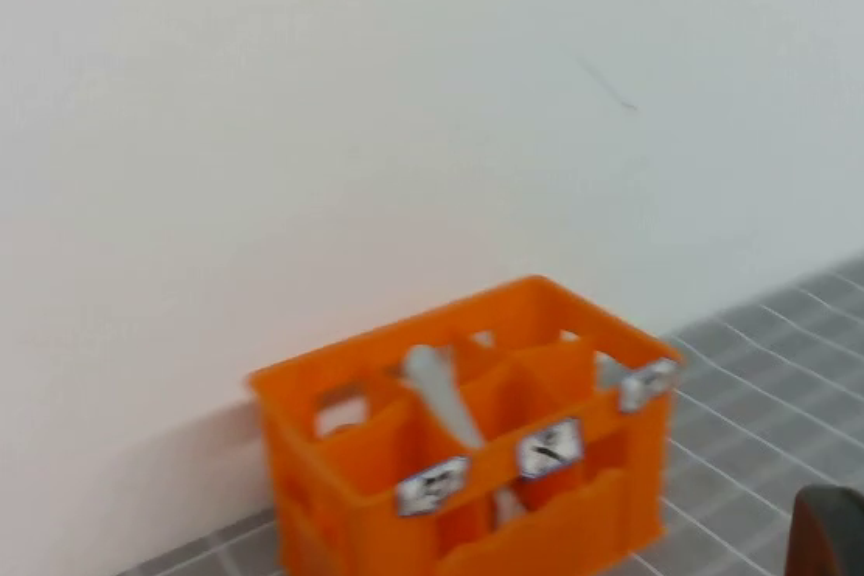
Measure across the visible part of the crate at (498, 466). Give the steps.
Physical span ≈ 23.1 cm
Opposite edges: (282, 542), (669, 407)
Span in the image = sqrt((669 - 282)^2 + (542 - 407)^2) = 410 px
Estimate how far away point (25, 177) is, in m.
0.459
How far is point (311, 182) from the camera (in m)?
0.545
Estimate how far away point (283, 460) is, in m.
0.505
